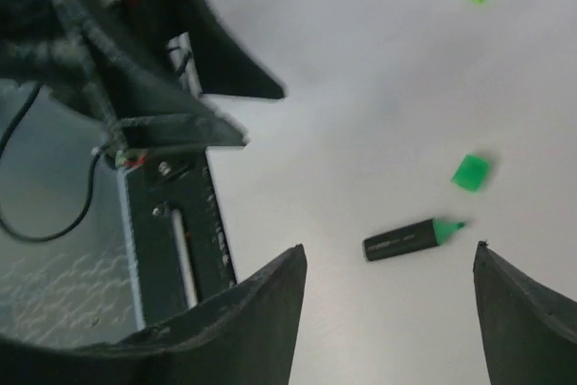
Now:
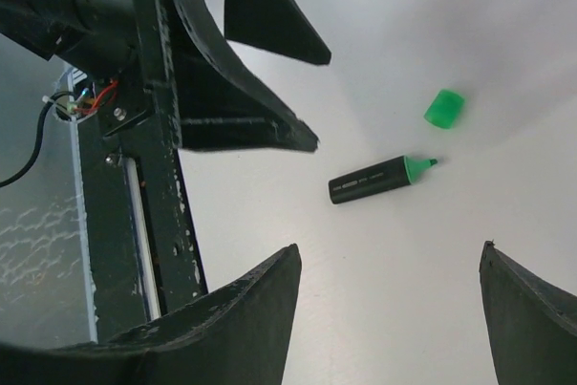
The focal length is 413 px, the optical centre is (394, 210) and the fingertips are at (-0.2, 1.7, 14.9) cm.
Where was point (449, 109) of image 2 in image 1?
[475, 173]
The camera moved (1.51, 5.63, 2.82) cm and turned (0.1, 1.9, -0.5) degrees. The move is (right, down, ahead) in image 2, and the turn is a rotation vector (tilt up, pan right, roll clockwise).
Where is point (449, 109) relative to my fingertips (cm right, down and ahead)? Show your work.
In image 1: (475, 173)
Lens distortion: small
Corrected for the turn = (475, 173) rotated by (-0.1, -1.9, 0.5) degrees = (461, 175)
Disparity in y = 175 - 109 = 66 px
Pixels from centre = 175 - 210 = -35 px
Depth = (focal length * move down - pixels from centre * move ahead) / disparity = (413 * 5.63 - (-35) * 2.82) / 66 = (2325.19 - (-98.7)) / 66 = 2423.89 / 66 = 36.7 cm
Right of the camera = (x - centre x) * depth / focal length = (449 - 394) * 36.7 / 413 = 4.9 cm
Down from the camera = (y - centre y) * depth / focal length = (109 - 210) * 36.7 / 413 = -9.0 cm
Offset = (right, down, depth) - fingertips = (4.9, -9.0, 36.7) - (-0.2, 1.7, 14.9) = (5.1, -10.7, 21.8) cm
Between the fingers? no
